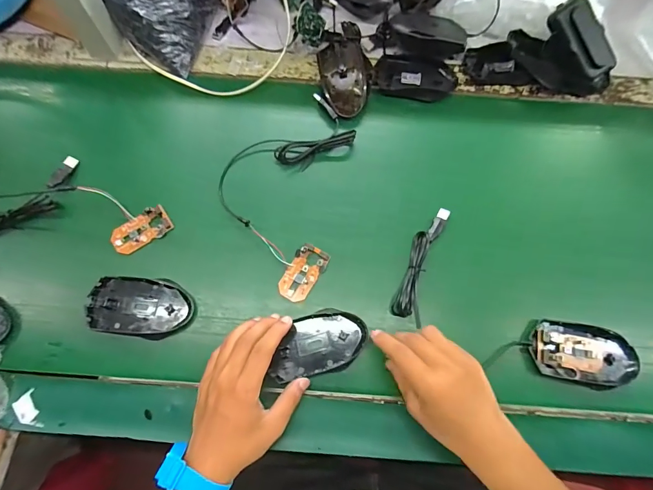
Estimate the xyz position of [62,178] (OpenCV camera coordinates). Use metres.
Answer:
(-0.330, -0.083, 0.458)

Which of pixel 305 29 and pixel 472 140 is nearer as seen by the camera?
pixel 305 29

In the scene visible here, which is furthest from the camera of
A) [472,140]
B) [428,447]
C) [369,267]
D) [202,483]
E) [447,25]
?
[472,140]

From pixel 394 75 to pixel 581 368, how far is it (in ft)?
1.424

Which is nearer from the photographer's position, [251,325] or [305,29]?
[251,325]

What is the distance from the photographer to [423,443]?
37.8 cm

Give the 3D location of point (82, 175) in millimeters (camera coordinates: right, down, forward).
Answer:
(-386, -111, 580)

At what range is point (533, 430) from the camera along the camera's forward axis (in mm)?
391

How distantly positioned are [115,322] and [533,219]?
2.217ft

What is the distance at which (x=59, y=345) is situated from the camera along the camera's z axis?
399 mm

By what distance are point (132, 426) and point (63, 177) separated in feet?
1.022

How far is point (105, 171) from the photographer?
1.929ft

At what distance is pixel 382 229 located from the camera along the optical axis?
0.463 m

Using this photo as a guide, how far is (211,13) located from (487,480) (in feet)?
2.160

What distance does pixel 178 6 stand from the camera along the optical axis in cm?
48.1

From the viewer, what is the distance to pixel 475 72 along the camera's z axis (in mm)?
525

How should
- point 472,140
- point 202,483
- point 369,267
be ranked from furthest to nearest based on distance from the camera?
point 472,140, point 369,267, point 202,483

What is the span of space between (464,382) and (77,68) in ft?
2.108

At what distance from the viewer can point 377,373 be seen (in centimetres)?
41.0

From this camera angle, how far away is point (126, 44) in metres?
0.511

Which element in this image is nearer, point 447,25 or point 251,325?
point 251,325

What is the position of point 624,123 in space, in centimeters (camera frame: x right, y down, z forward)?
(43.9, -17.9, 54.0)

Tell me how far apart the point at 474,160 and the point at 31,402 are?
74.9 centimetres
